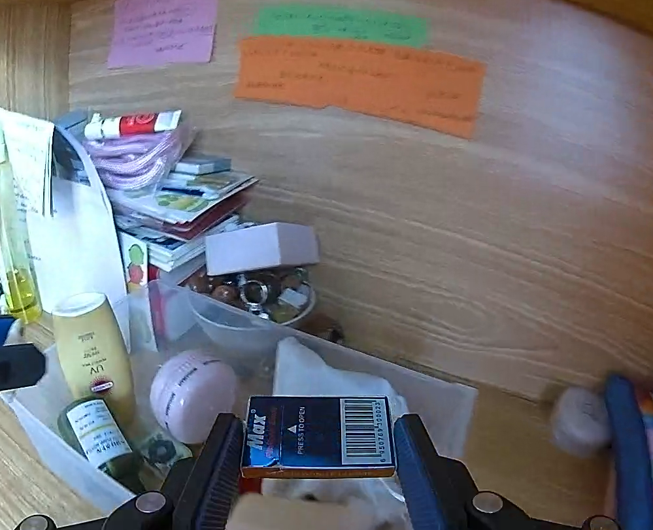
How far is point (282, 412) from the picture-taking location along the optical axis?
12.0cm

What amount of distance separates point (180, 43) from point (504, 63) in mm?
292

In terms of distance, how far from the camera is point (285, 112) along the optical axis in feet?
1.101

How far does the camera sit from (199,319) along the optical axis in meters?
0.314

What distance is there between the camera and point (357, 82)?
0.303 meters

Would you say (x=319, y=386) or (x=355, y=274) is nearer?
(x=319, y=386)

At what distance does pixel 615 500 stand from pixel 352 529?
0.219 meters

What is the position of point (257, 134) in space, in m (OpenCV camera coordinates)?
(-0.061, -0.120, 0.353)

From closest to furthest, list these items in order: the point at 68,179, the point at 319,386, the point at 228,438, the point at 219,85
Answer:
the point at 228,438
the point at 319,386
the point at 68,179
the point at 219,85

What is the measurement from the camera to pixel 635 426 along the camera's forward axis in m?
0.226

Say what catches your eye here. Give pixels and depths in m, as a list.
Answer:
- blue Max staple box [321,434]: 0.113 m
- bin [59,441]: 0.156 m

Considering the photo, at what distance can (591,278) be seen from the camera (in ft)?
0.932

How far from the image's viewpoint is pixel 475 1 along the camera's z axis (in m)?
0.242

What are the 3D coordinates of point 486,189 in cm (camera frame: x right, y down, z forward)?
(12.5, -6.2, 29.8)

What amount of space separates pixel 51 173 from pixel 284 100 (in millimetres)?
199

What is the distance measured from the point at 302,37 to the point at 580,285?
0.307 m

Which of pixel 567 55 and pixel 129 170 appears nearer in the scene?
pixel 567 55

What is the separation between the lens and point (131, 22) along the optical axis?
34.5cm
